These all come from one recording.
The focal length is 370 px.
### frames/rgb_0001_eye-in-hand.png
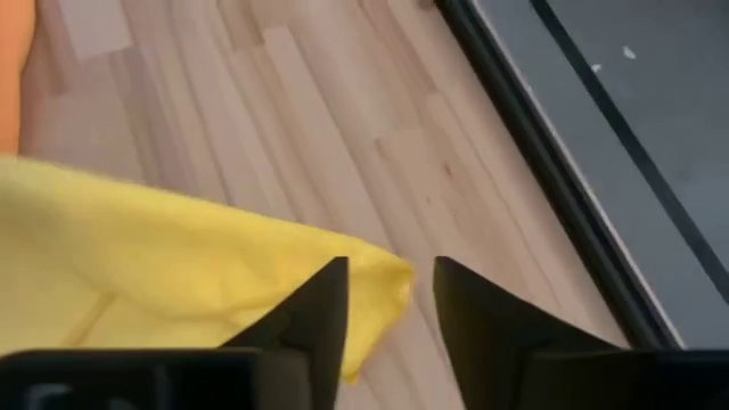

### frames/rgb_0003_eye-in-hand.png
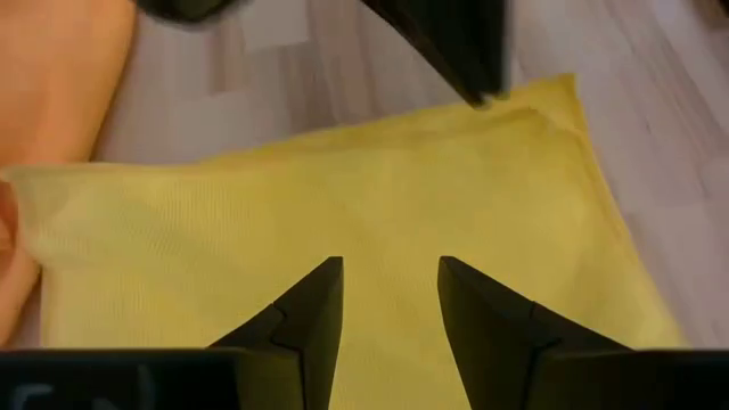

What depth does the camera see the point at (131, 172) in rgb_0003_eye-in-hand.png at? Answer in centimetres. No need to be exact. 20
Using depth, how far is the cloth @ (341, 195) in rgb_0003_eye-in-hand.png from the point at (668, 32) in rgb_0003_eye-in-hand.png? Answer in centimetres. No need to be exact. 22
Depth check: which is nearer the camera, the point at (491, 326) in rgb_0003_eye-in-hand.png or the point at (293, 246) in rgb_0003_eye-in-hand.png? point at (491, 326) in rgb_0003_eye-in-hand.png
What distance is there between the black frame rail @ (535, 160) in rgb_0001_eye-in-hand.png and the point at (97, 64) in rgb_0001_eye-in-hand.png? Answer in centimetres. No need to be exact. 35
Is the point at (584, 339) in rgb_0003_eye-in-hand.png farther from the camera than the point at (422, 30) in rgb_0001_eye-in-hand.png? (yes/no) no
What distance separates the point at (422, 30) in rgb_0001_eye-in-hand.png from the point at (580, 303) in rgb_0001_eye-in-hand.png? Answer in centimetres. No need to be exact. 26
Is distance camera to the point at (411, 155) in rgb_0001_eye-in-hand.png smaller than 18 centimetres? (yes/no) no
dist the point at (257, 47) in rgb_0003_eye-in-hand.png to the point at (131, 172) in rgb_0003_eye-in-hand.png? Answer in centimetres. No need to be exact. 11
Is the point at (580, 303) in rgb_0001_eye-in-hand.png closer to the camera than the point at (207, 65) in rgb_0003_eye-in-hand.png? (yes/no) no
